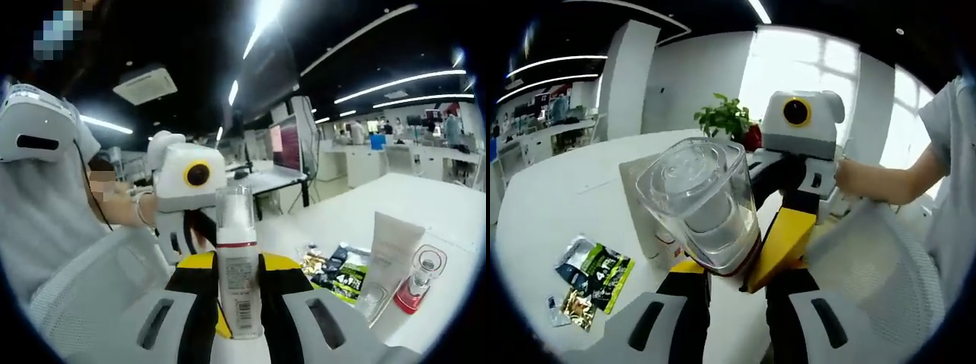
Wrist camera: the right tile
<question>How far does point [602, 156] lie from the point of view of this shot, in cm?</question>
<answer>about 56.2 cm</answer>
<question>Camera-to-point [853, 285] range, in cm?</question>
<answer>about 15.0 cm</answer>
<question>What is the depth separation between point [825, 189] and point [693, 95], the farther of the two, in cm?</question>
<answer>about 250.2 cm</answer>
<question>Depth of point [708, 92] minus depth of point [853, 96], in cm?</question>
<answer>about 86.4 cm</answer>
<question>Could you work out the distance between point [602, 156] and point [825, 189], in cm?</question>
<answer>about 85.1 cm</answer>
<question>Not the pixel distance, the real one: how far is point [785, 141] from point [853, 96], in cm?</question>
<answer>about 254.2 cm</answer>
